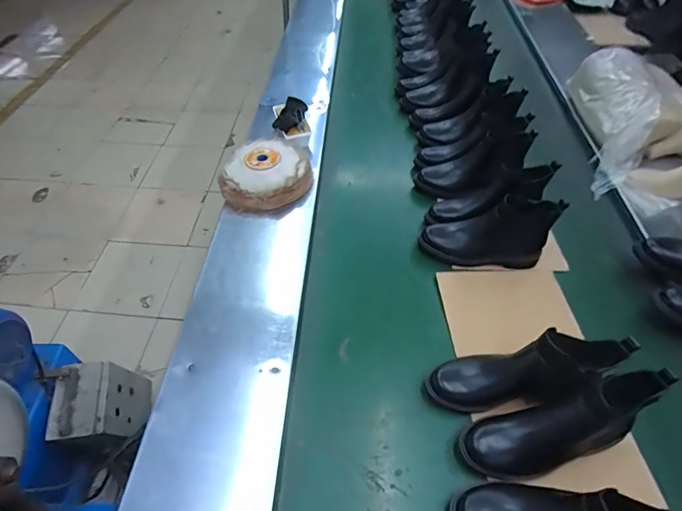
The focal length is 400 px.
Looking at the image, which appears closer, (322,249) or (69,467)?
(322,249)

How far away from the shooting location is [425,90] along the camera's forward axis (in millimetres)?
1275

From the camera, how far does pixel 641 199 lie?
101.9 cm

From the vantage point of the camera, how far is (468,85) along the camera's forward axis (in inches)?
44.49

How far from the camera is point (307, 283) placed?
2.748 feet

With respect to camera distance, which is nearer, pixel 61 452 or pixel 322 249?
pixel 322 249

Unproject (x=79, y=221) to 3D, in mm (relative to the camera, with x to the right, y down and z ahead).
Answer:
(-1322, -173, 1878)

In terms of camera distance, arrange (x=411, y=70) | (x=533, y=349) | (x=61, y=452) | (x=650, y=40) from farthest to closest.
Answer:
(x=650, y=40) → (x=411, y=70) → (x=61, y=452) → (x=533, y=349)

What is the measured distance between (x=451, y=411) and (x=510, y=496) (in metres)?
0.152

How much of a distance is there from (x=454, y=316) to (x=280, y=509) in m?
0.461

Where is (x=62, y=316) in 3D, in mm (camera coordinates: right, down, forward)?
(-1146, 252, 1522)

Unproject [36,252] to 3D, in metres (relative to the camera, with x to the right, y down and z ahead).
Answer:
(-1.438, -0.016, 1.739)

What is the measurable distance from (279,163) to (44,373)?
2.926 ft

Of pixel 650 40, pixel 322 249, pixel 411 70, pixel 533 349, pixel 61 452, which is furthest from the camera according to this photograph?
pixel 650 40

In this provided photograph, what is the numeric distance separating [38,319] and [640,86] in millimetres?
2119

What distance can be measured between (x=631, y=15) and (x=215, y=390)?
6.608 feet

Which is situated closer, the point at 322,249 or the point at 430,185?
the point at 322,249

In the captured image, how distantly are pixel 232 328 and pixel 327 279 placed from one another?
22.5 cm

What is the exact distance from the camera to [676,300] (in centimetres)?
78.9

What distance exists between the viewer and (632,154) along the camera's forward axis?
41.88 inches

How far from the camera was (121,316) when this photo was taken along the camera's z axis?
5.192 ft

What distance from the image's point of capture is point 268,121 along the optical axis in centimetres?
117.5

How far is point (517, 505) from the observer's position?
1.882 feet
